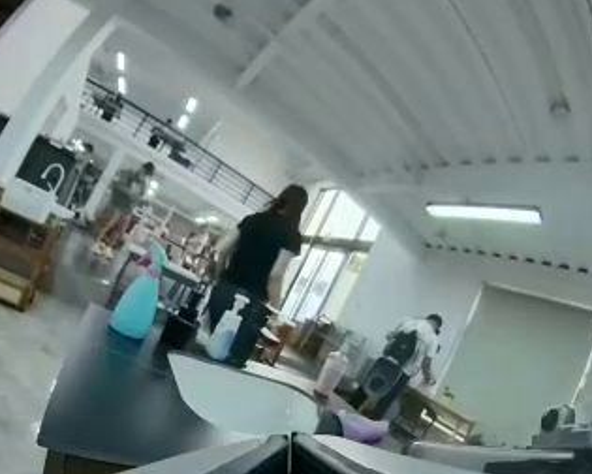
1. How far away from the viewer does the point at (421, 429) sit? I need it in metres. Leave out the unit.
2.78
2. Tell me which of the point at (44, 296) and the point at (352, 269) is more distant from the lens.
point at (352, 269)
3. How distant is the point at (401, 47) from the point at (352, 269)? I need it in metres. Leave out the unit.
3.80
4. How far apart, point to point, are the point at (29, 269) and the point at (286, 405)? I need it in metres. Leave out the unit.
2.43
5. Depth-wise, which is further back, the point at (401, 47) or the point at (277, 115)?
point at (277, 115)
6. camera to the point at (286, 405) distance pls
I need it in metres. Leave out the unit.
0.67
